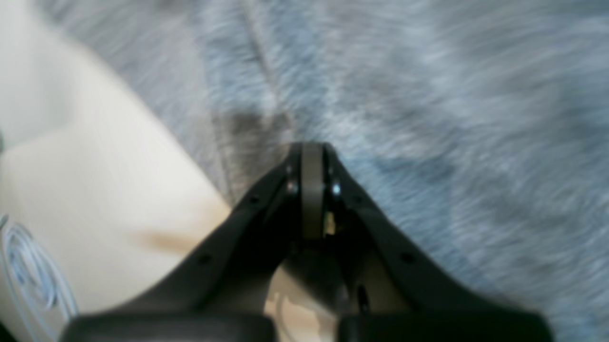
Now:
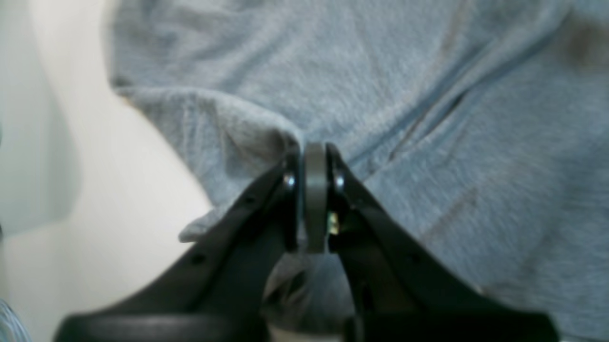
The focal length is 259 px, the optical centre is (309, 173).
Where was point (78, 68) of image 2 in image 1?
out of view
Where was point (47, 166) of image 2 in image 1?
[30, 20]
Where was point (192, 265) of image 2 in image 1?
on the gripper
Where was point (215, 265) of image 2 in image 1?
on the gripper
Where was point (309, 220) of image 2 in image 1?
on the gripper
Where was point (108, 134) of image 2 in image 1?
out of view
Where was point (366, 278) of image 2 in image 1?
on the gripper
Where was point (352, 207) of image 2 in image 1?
on the gripper
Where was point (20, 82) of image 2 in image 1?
out of view
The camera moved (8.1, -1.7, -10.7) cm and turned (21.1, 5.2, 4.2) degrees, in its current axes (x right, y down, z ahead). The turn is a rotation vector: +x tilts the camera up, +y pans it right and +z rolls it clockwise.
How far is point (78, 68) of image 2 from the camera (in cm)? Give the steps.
In image 1: out of view, so can't triangulate
Depth ≈ 27.6 cm
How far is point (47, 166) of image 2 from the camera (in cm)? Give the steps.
In image 1: (30, 20)
Lens distortion: too large to triangulate
Depth ≈ 28.6 cm
